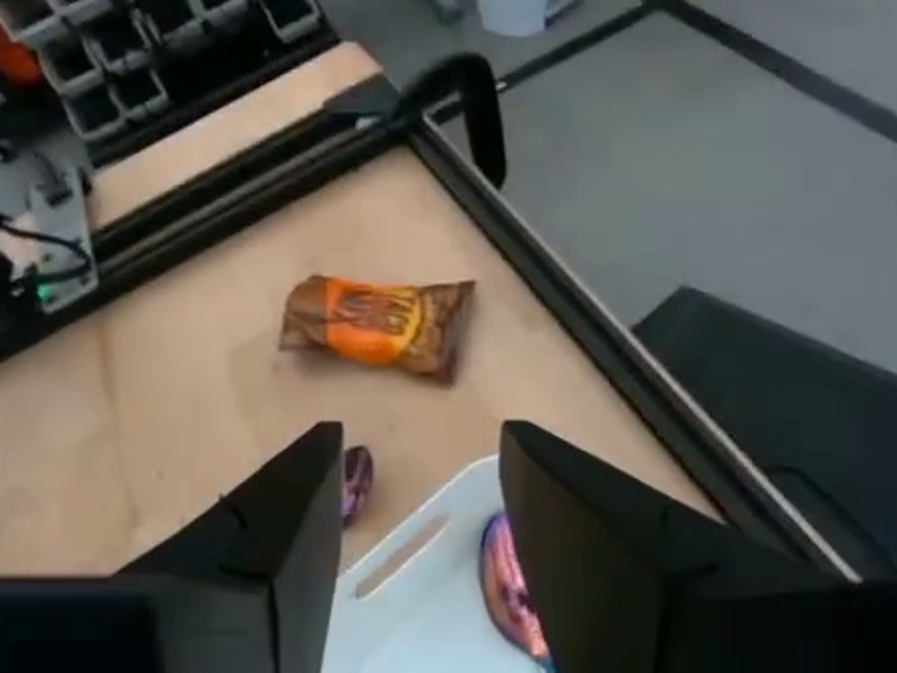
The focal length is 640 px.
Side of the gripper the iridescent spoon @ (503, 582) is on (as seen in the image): right
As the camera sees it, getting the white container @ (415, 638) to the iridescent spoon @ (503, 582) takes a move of 40 mm to the right, 36 mm up and 19 mm back.
